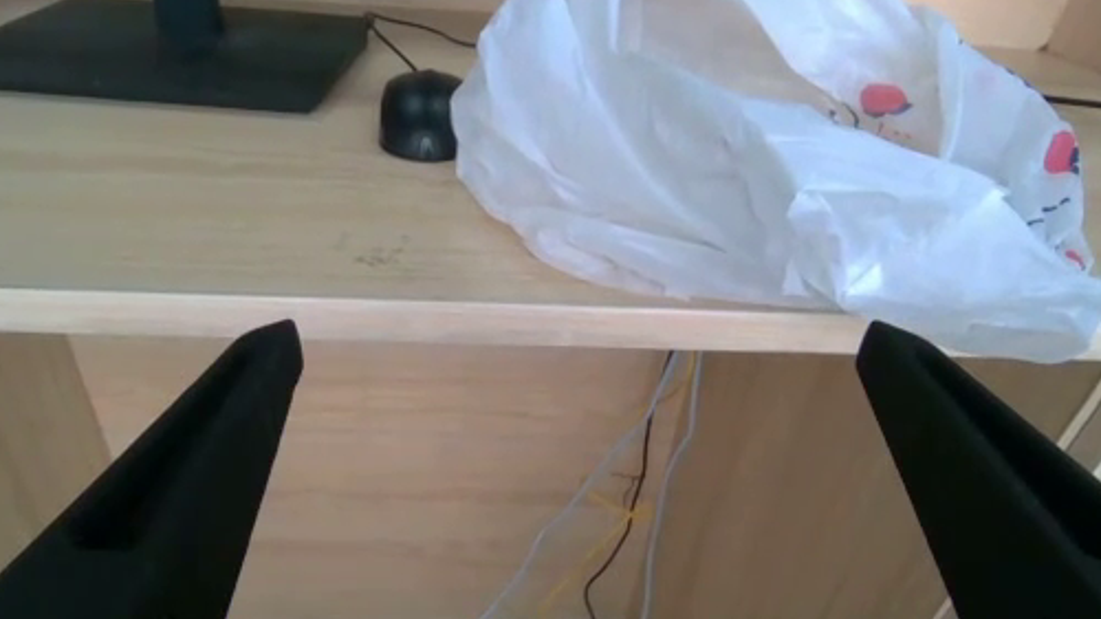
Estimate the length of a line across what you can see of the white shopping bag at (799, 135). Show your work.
Actual size ≈ 28.2 cm
Opposite edges: (470, 74), (1083, 188)
Apparent size = √((1083 − 470)² + (188 − 74)²) = 624 px
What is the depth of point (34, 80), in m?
0.387
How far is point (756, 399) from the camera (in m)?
0.638
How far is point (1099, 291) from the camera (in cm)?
19.9
